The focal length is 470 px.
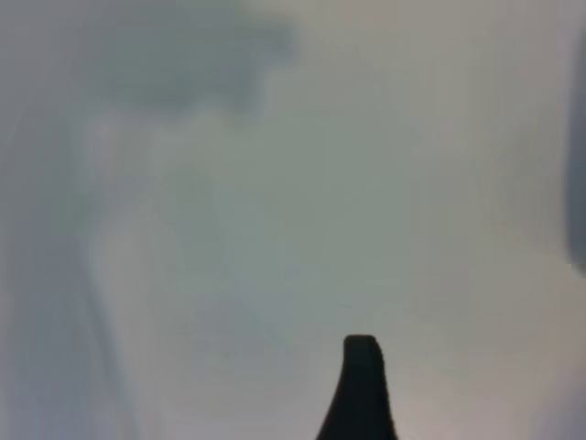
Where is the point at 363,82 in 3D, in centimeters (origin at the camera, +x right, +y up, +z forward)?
(5.0, 9.7, 36.7)

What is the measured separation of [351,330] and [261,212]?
0.118 meters

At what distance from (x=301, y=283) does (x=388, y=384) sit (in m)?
0.108

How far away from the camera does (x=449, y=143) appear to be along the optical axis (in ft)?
1.236

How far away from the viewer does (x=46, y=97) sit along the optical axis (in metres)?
0.347

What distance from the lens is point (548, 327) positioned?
1.282 ft

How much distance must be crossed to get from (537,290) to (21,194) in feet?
1.333

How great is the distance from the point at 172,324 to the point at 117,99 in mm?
174

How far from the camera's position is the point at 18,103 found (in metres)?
0.345

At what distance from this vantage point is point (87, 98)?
13.76 inches

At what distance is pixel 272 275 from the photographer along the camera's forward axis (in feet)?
1.209

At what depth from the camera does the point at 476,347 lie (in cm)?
38.6

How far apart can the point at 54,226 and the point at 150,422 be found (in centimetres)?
16.5

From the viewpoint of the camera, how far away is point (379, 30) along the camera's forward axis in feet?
1.201

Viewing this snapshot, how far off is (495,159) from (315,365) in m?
0.218

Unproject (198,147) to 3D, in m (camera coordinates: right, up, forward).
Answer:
(-0.076, 0.046, 0.358)

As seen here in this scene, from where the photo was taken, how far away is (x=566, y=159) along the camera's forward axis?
1.264 ft

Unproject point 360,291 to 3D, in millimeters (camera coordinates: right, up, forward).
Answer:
(49, -67, 375)
